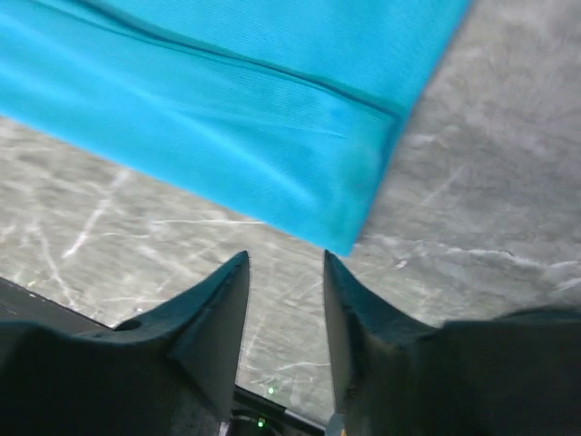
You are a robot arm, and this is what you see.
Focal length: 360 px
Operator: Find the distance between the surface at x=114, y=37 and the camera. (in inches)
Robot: It's 6.6 inches away.
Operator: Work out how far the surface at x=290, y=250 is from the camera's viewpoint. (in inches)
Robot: Somewhere near 9.3 inches.
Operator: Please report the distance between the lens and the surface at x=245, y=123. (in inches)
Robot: About 7.2 inches from the camera.
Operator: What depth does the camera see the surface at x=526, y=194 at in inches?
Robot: The depth is 6.6 inches.
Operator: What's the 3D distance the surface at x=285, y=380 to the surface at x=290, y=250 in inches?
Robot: Roughly 7.7 inches in a straight line.
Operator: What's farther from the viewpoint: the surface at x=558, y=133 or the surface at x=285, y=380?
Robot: The farther one is the surface at x=285, y=380.
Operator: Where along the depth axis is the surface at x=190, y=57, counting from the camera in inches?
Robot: Looks like 6.5 inches.
